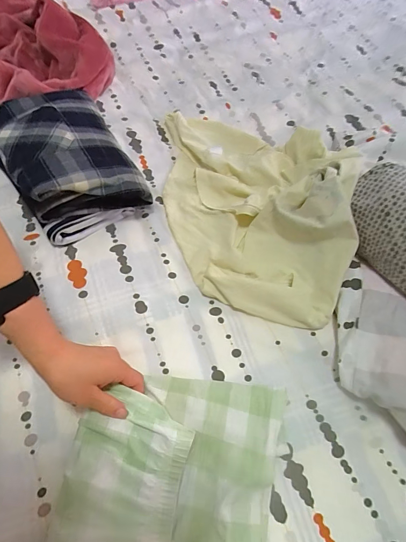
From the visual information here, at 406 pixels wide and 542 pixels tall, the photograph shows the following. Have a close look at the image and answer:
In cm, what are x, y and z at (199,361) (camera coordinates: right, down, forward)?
(-0.5, 11.8, 43.2)

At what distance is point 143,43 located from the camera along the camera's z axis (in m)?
0.786

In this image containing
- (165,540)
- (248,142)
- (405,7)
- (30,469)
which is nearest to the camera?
(165,540)

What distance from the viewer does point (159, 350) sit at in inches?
17.09

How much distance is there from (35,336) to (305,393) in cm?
32.8

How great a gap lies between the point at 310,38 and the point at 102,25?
532mm

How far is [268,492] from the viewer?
365mm

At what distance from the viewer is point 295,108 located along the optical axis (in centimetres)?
73.4

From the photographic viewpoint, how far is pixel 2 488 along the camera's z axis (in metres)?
0.363

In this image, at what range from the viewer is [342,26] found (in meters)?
0.903

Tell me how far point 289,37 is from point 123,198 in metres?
0.749

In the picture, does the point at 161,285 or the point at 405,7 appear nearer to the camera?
the point at 161,285

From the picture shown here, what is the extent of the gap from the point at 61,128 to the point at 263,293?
0.375 metres

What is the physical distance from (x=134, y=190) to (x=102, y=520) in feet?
1.299

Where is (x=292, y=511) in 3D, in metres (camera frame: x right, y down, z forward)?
(0.099, 0.263, 0.359)

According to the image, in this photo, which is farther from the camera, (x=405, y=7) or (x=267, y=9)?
(x=405, y=7)

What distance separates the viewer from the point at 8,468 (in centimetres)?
37.1

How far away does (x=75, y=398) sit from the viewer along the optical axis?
33.6 cm

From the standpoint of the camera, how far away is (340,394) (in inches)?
16.78

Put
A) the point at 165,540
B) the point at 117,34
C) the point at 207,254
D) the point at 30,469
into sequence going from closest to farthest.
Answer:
the point at 165,540, the point at 30,469, the point at 207,254, the point at 117,34

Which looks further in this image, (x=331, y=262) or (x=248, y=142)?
(x=248, y=142)

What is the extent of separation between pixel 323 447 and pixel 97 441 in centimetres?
26.3

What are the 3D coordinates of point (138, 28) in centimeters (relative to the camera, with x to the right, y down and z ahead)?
(-15.5, -58.2, 79.0)
